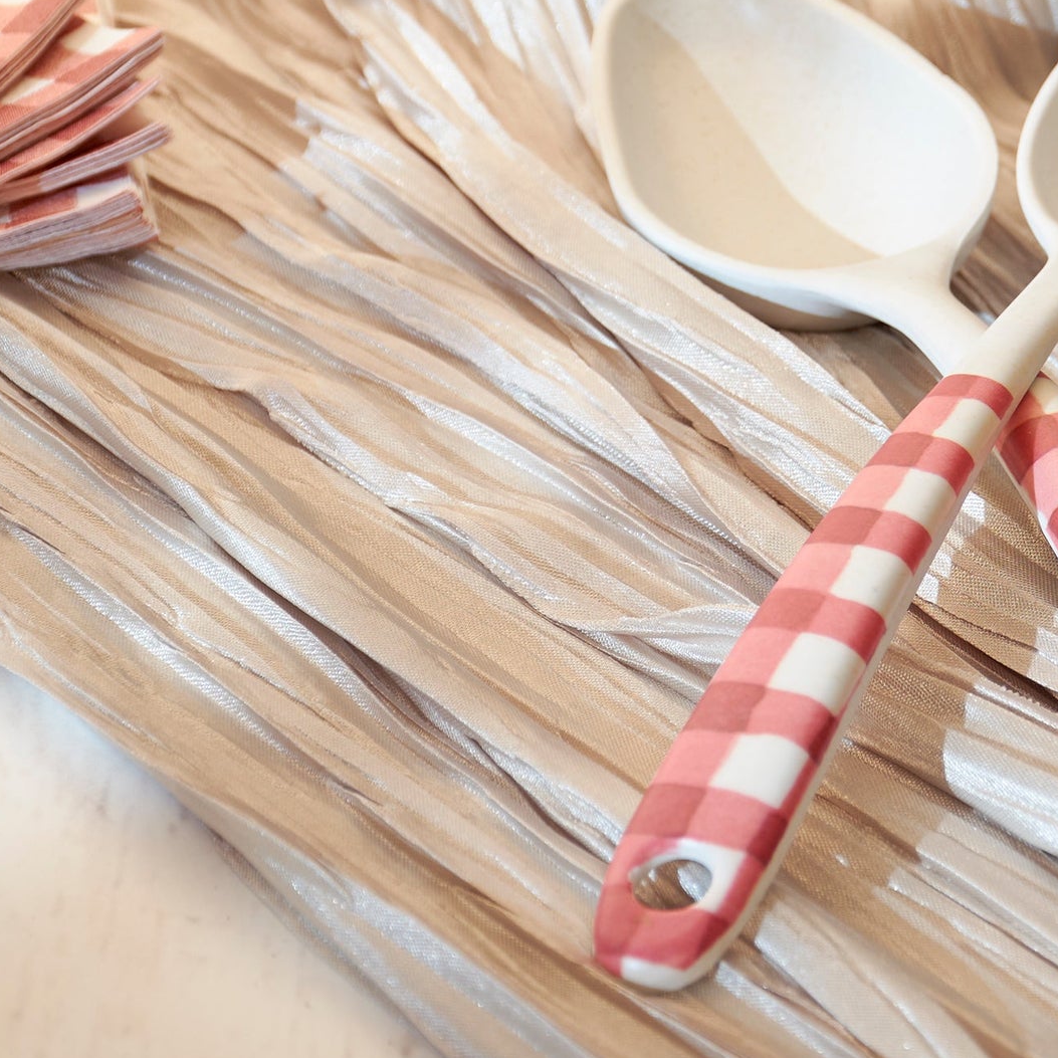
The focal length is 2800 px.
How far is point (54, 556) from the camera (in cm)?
50.6
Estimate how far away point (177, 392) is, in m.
0.537
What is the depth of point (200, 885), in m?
0.479
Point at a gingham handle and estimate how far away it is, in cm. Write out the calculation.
Pixel: (785, 696)
Endpoints: (627, 979), (1032, 363)
Span in pixels = √((1032 − 627)² + (979 − 363)²) = 737 px
Real span ≈ 11.9 cm
Depth = focal length × real span ÷ span in pixels = 2800 × 11.9 ÷ 737 = 45.2 cm
